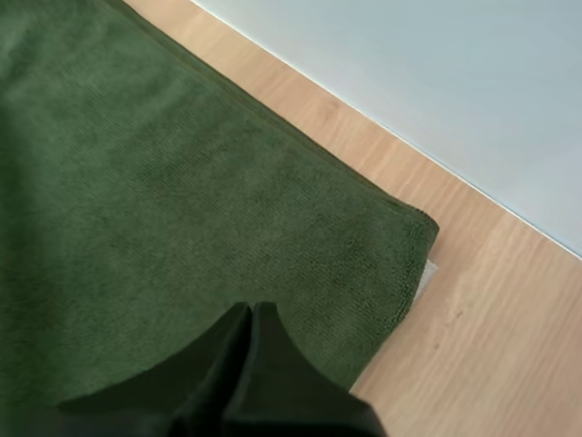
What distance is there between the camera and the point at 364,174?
0.767 feet

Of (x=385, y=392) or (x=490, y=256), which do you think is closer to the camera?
(x=385, y=392)

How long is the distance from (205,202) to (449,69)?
0.187 metres

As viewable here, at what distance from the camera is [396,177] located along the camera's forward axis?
0.233 meters

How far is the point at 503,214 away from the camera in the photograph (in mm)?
222

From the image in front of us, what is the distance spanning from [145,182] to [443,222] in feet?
0.638

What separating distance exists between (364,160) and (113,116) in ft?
0.585

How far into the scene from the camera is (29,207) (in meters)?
0.227

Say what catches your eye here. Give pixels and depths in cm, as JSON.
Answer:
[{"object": "towel", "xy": [137, 182], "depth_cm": 23.2}]

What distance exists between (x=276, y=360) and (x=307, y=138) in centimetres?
18.9

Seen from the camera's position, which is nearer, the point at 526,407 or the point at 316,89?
the point at 526,407

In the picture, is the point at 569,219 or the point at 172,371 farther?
the point at 569,219

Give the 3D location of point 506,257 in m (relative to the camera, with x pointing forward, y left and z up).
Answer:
(0.214, -0.130, -0.022)

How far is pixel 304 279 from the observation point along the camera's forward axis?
0.210m

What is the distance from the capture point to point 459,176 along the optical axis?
23.0cm

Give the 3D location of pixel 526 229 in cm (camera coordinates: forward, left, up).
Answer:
(21.8, -14.5, -0.5)

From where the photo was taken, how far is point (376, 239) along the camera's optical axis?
0.716 ft

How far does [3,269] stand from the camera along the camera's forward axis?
0.215 metres
